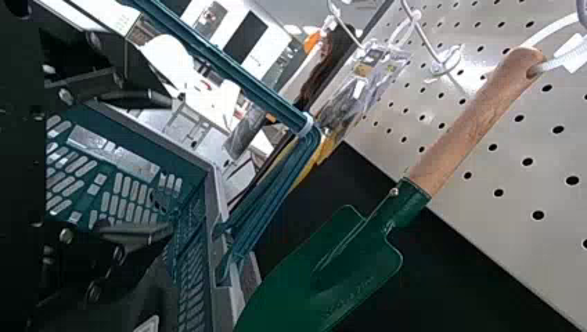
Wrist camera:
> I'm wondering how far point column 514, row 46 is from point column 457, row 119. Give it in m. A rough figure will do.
~0.19 metres
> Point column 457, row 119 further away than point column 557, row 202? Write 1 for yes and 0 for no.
0
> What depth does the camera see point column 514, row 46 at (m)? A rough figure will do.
~0.27 metres
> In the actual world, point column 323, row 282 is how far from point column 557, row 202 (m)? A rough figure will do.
~0.16 metres
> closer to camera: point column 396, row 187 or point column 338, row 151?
Point column 396, row 187
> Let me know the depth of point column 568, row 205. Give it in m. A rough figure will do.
~0.18 metres
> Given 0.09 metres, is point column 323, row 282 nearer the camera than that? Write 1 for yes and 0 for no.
0
